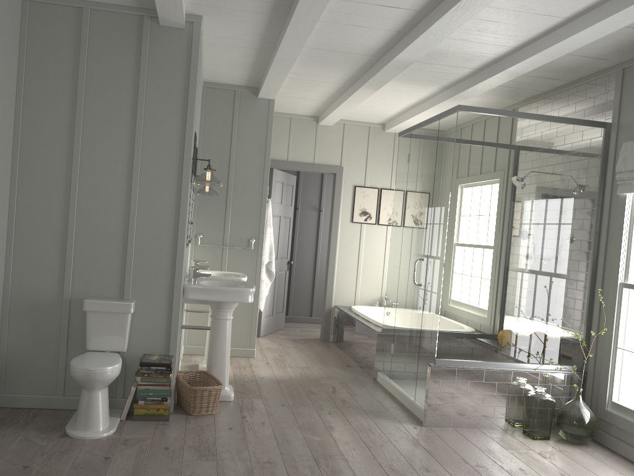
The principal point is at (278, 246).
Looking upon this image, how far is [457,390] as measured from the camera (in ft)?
13.2

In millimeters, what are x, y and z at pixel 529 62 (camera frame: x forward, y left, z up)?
(3901, -1790, 1312)

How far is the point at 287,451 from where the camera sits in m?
3.36

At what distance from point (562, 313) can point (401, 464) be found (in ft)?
6.03

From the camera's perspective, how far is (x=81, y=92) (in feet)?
12.1

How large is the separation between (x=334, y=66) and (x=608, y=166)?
227cm

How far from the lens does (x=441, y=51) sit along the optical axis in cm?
411

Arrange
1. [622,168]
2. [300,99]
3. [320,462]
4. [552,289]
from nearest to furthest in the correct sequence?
[320,462] < [622,168] < [552,289] < [300,99]

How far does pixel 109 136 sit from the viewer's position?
3.74m

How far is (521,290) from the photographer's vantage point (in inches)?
162

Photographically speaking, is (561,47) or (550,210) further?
(550,210)

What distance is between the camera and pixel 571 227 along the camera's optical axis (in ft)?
13.6

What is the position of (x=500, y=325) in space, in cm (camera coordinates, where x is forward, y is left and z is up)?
(409, -166, -59)

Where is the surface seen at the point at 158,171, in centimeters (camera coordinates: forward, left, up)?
(380, 83, 52)

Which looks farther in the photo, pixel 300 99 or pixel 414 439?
pixel 300 99

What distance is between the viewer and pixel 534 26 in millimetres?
3512

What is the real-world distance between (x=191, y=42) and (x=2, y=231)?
70.7 inches

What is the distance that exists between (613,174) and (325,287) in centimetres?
356

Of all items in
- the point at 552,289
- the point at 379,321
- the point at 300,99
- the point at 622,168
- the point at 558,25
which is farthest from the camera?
the point at 300,99

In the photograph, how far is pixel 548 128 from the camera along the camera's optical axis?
4.08 meters

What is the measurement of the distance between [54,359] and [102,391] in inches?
22.3

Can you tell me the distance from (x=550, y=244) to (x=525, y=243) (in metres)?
0.20

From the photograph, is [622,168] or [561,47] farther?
[622,168]
